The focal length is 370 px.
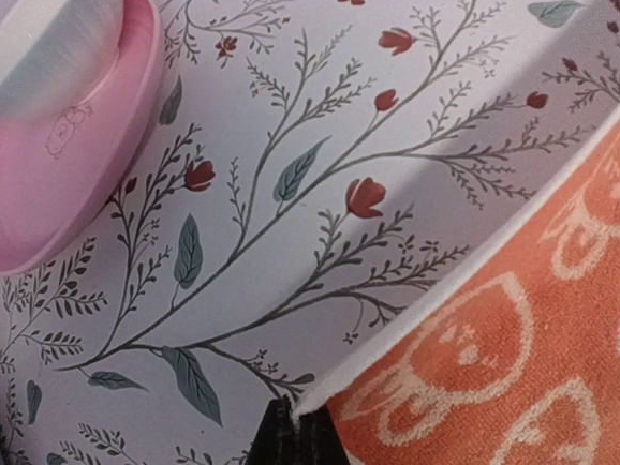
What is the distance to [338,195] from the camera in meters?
0.134

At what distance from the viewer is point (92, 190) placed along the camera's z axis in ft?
0.450

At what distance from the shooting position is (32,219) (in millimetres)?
185

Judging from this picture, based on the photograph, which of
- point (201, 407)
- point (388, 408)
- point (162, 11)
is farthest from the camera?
point (162, 11)

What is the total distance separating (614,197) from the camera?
0.101m

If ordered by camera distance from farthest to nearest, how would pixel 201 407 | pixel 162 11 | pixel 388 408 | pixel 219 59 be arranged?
pixel 162 11 → pixel 219 59 → pixel 201 407 → pixel 388 408

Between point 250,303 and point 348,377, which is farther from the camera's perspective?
point 250,303

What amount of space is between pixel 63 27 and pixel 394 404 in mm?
212

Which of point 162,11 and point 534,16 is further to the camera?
point 162,11

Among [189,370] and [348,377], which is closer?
[348,377]

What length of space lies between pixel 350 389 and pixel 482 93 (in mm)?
119

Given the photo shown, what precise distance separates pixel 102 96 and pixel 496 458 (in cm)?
26.1

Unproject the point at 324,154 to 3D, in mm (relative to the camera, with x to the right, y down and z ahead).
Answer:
(6, -30, 139)

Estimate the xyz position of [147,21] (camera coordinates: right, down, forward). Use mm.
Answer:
(-93, -122, 173)

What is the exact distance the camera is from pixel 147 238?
156mm

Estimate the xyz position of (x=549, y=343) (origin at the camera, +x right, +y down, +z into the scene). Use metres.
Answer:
(0.078, 0.036, 0.098)

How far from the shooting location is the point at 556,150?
112 mm

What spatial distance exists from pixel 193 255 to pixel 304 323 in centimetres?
5.5

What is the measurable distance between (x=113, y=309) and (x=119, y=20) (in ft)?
0.519

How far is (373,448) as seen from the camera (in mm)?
106

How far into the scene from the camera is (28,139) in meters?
0.208

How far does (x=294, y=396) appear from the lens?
12.1cm
